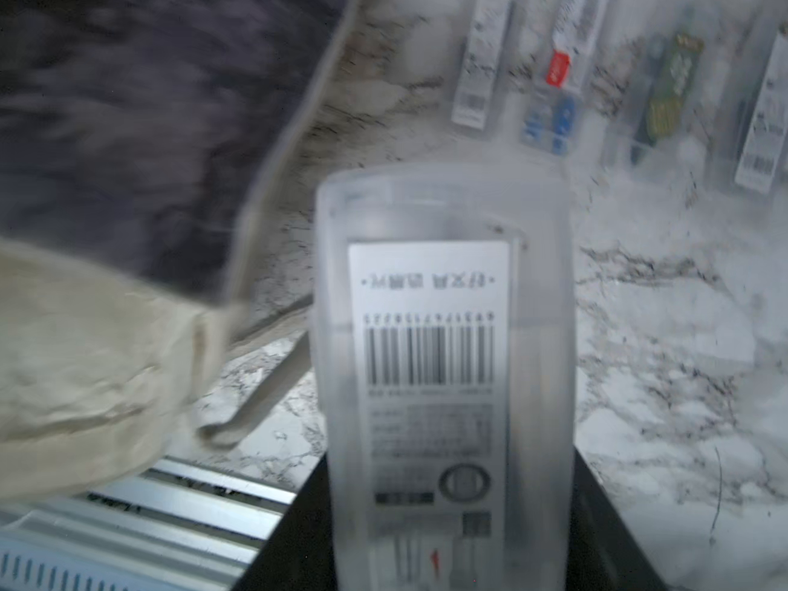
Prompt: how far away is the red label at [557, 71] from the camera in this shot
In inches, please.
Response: The camera is 12.1 in from the red label at [557, 71].

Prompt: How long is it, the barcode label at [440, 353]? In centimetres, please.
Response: Estimated 2.1 cm.

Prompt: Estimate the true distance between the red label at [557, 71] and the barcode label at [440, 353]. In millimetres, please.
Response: Approximately 290 mm.

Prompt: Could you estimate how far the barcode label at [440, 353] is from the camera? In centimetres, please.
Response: 6.8 cm or so.

